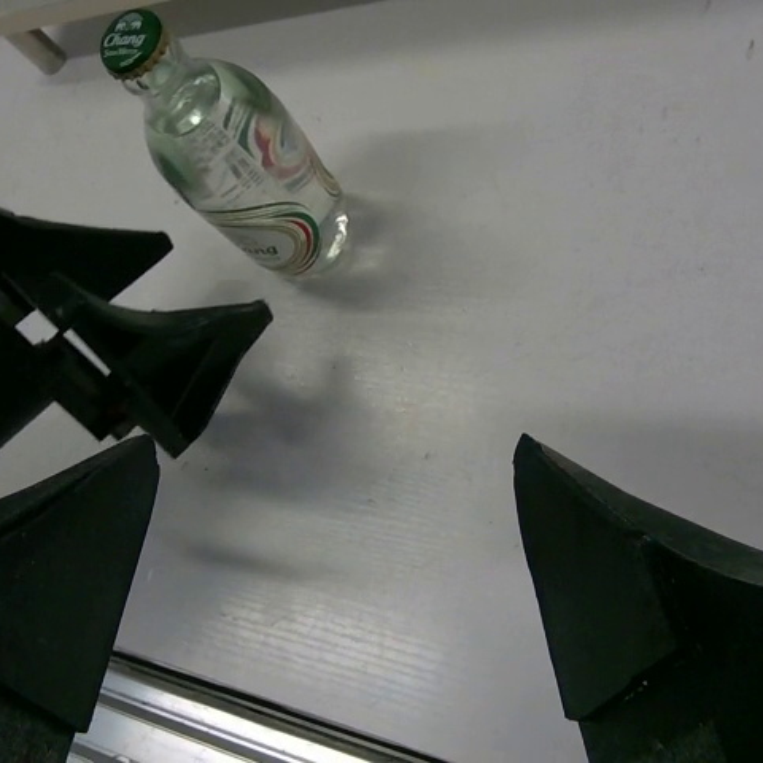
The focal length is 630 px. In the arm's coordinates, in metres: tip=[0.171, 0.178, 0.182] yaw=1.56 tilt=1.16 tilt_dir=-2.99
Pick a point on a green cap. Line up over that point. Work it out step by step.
Green cap: at (135, 38)
Going straight down, the gripper lands at: (476, 501)
Gap right in the image ≈ -0.084 m
Gap up in the image ≈ 0.157 m
Image right, in the arm's axes = (cos(yaw), sin(yaw)) = (cos(1.56), sin(1.56)) = (0.011, 1.000)
Image up, in the arm's axes = (-sin(yaw), cos(yaw)) = (-1.000, 0.011)
Move = gap right × image right + gap up × image up = -0.084 × (0.011, 1.000) + 0.157 × (-1.000, 0.011) = (-0.158, -0.082) m
Goal = tip + move = (0.171, 0.178) + (-0.158, -0.082) = (0.013, 0.096) m
Length of the move = √((-0.158)² + (-0.082)²) = 0.178 m
Lined up already (within 0.02 m)? 0.178 ≥ 0.02, so no
